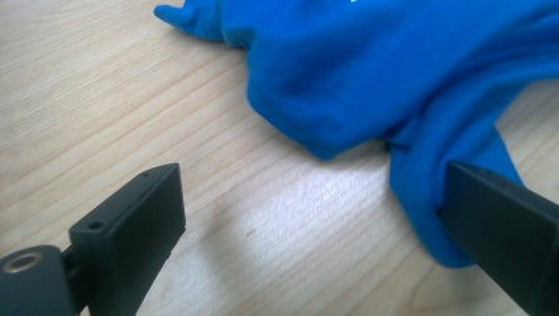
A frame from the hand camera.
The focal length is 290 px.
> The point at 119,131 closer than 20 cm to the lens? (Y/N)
Y
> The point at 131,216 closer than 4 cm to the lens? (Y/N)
N
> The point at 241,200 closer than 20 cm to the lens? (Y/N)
Y
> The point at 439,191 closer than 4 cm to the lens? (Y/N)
N
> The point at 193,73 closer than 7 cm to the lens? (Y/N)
N
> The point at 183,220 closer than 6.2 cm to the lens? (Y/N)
N
